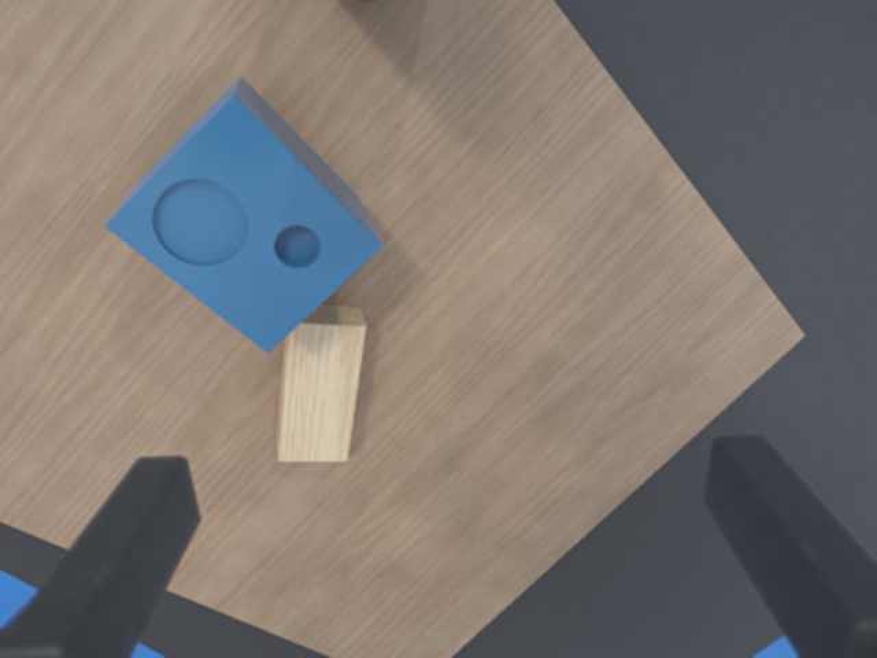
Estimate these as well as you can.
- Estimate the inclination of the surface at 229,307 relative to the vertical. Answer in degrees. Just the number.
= 90
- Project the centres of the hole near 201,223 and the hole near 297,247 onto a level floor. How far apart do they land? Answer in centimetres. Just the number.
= 3
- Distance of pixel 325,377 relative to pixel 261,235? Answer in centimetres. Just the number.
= 10
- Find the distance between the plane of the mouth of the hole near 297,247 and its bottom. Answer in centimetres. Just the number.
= 1
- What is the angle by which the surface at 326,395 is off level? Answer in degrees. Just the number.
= 0
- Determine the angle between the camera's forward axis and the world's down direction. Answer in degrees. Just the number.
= 30
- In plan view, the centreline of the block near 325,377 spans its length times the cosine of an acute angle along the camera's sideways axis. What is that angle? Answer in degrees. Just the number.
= 80
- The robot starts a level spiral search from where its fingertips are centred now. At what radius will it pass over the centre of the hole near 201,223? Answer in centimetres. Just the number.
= 5
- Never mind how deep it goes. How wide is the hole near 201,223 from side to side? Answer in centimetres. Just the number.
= 3
